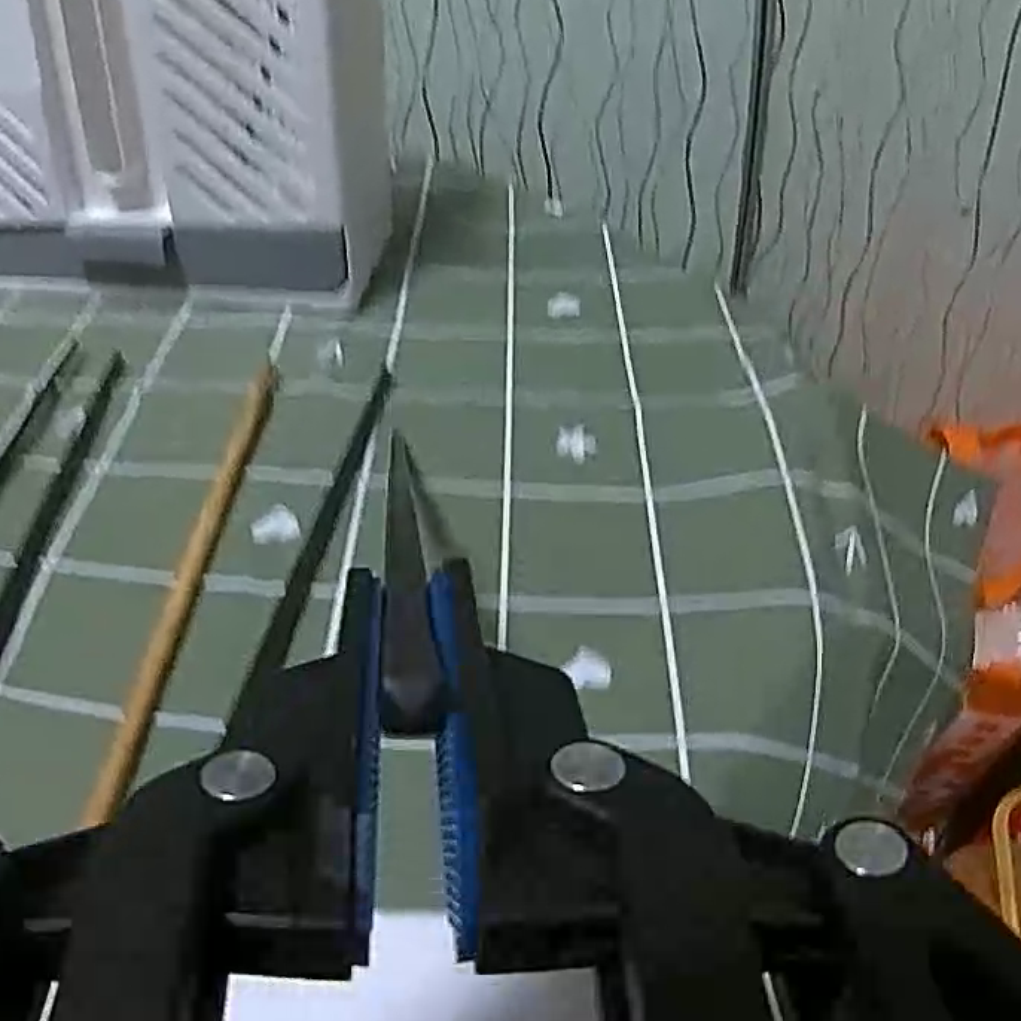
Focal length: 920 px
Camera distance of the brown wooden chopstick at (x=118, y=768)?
22 cm
